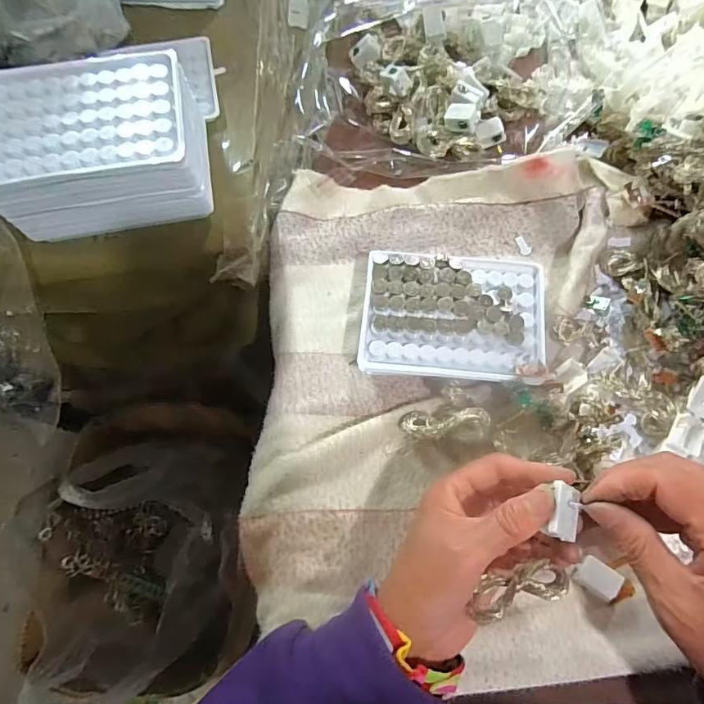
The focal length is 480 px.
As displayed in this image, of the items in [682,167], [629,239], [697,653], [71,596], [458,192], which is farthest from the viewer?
[71,596]

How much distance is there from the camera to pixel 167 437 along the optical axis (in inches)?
34.46

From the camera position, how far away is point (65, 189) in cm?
33.5

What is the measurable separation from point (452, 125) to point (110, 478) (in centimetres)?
64.7

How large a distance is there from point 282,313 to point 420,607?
0.791ft

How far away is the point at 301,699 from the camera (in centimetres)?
23.8

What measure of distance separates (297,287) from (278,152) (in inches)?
5.65

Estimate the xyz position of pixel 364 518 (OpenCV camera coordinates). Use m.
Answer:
(0.010, 0.113, 0.317)

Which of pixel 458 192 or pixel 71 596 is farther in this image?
pixel 71 596

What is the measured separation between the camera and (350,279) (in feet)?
1.268

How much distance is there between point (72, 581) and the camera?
799 millimetres

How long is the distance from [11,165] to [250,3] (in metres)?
0.277

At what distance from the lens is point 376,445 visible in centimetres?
33.3

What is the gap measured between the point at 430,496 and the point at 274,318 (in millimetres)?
200

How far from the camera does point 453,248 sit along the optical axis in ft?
1.293

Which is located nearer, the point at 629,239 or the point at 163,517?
the point at 629,239

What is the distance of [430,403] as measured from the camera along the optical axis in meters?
0.335

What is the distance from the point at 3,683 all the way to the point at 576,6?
1096 millimetres

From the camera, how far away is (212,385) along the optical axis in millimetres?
960

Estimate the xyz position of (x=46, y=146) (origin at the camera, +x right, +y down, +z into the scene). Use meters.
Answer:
(-0.193, -0.130, 0.332)

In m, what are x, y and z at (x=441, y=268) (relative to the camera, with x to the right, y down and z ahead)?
(0.068, -0.061, 0.351)

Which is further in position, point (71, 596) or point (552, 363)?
point (71, 596)

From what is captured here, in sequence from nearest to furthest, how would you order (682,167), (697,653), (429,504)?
1. (697,653)
2. (429,504)
3. (682,167)
